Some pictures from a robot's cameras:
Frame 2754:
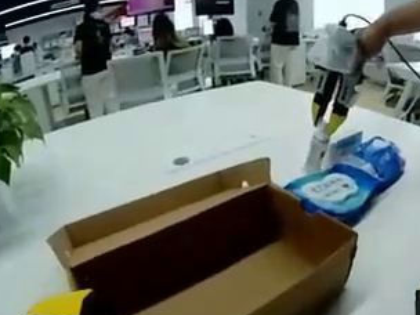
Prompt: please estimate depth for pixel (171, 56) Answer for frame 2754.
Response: About 2.59 m.

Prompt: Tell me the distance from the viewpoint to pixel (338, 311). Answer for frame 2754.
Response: About 0.28 m.

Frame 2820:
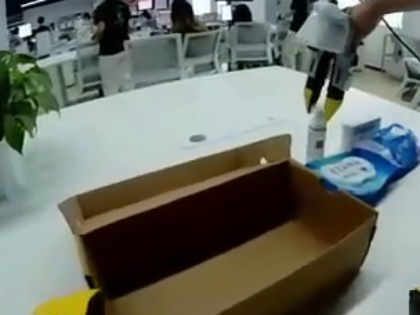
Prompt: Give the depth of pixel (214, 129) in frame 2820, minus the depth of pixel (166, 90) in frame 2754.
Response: -1.64 m.

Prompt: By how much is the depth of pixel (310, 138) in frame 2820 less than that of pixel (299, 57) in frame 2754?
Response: 3.48 m.

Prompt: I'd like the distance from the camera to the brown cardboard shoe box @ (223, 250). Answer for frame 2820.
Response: About 0.37 m.

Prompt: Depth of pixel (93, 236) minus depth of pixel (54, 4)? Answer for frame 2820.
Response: About -4.93 m.

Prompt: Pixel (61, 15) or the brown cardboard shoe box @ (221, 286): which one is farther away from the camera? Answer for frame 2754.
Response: Pixel (61, 15).

